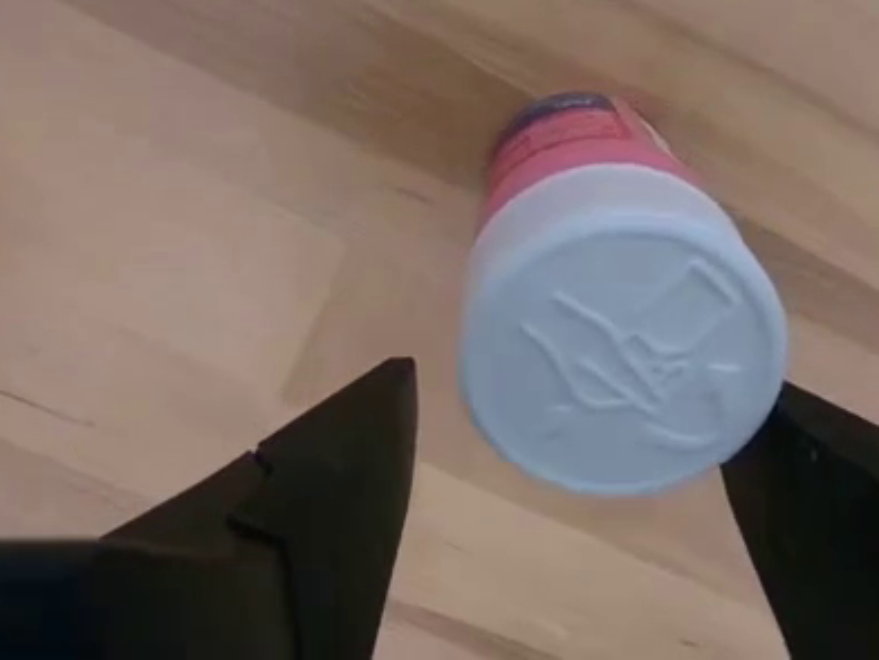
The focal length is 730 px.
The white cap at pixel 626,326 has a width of 3.4 cm.
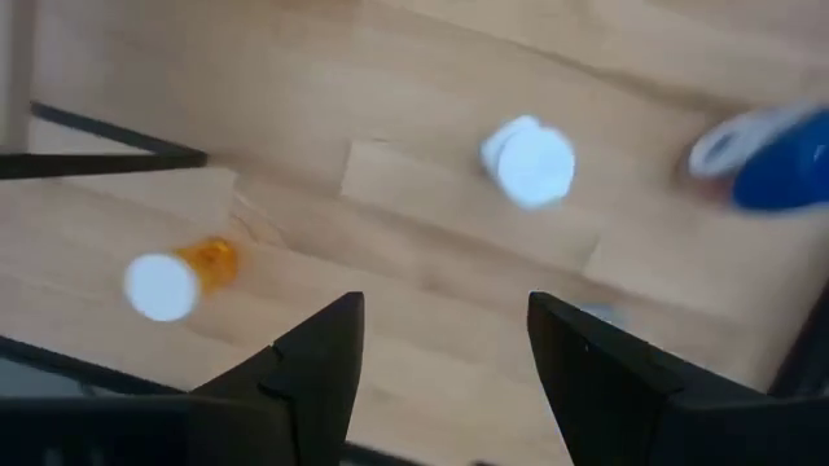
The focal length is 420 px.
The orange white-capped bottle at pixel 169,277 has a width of 4.0 cm.
